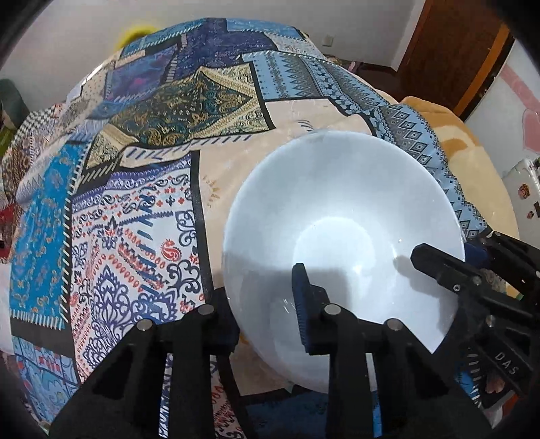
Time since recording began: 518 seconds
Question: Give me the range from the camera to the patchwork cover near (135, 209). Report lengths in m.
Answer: ~0.139 m

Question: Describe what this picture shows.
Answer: A black robotic gripper is at a smooth, round white object resting on a patterned patchwork cloth.

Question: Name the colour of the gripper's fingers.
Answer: Black.

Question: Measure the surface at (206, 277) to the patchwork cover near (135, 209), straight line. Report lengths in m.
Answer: ~0.080 m

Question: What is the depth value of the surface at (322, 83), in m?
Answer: ~0.261 m

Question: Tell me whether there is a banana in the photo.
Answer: No, there isn't.

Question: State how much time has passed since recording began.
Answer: 518 seconds have passed since recording began.

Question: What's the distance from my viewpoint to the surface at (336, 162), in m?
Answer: ~0.121 m

